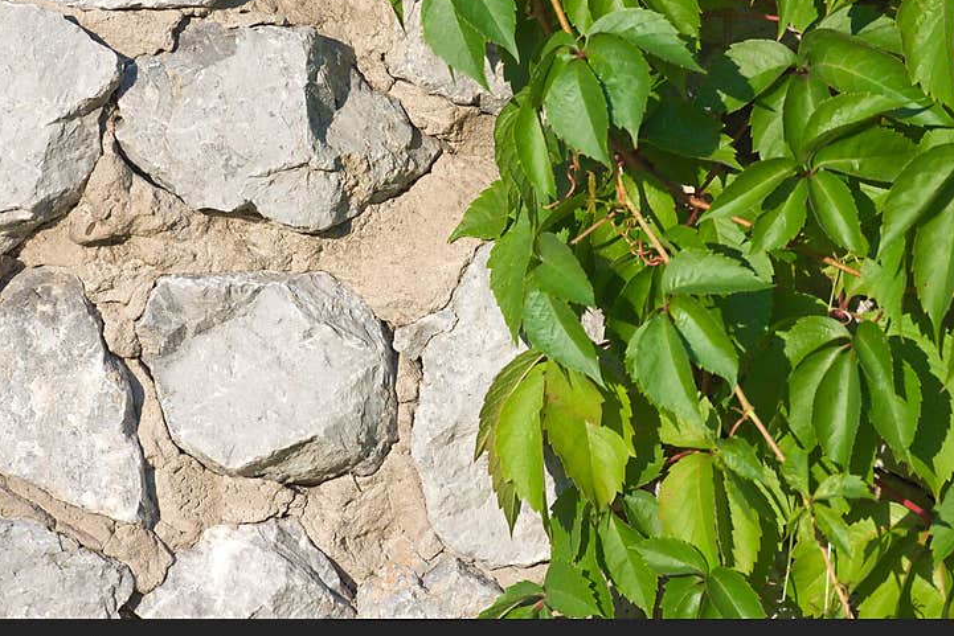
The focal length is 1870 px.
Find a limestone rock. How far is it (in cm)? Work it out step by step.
Position in the image: (267, 127)
Opposite edges: (122, 95), (432, 159)
Span in the image = √((432 − 122)² + (159 − 95)²) = 317 px
Physical span ≈ 17.8 cm
Depth = focal length × physical span ÷ span in the image = 1870 × 17.8 ÷ 317 = 105.0 cm
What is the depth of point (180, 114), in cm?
104.4
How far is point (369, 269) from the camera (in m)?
1.095
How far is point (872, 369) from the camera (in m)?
0.946
